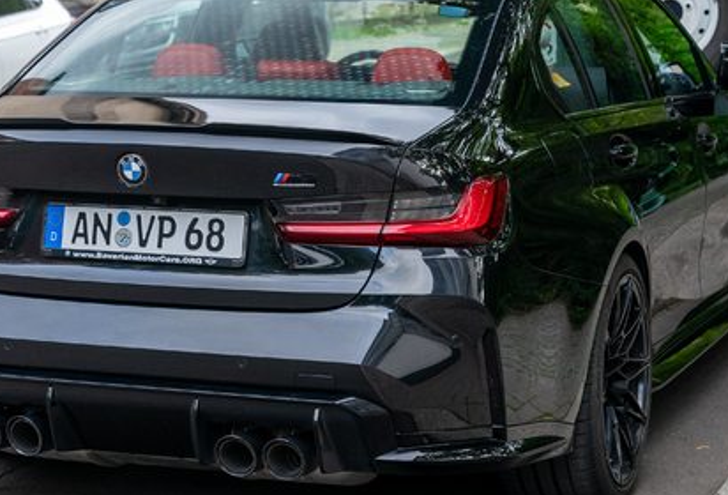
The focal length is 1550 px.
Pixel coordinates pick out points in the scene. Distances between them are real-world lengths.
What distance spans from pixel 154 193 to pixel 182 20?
104 centimetres

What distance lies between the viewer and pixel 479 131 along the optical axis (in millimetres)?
3976

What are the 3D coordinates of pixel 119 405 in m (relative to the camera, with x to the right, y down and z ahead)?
(-0.61, 0.39, 3.83)

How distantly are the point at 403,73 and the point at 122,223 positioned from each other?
2.91 ft

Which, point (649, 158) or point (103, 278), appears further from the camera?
point (649, 158)

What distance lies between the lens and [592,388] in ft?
14.1

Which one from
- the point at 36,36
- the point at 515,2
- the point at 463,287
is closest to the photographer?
the point at 463,287

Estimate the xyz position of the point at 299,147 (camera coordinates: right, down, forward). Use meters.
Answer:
(-0.16, -0.24, 3.79)

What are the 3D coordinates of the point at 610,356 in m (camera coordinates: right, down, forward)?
(0.71, 0.31, 4.49)

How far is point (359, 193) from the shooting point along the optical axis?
3.74 meters

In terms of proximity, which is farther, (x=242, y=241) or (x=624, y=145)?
(x=624, y=145)

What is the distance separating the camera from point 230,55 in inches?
173

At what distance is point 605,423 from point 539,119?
0.90 metres

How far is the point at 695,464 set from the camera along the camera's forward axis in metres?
5.01

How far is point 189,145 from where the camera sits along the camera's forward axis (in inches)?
151

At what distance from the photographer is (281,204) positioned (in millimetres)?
3770

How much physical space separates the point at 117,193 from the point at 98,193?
0.19ft

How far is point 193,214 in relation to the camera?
3.82 m

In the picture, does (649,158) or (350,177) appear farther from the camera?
(649,158)

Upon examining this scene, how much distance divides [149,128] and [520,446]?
1.23 metres

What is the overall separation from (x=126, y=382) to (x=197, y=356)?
209 mm

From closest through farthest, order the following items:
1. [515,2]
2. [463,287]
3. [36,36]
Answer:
1. [463,287]
2. [515,2]
3. [36,36]

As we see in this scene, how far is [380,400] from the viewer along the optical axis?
3.72 meters
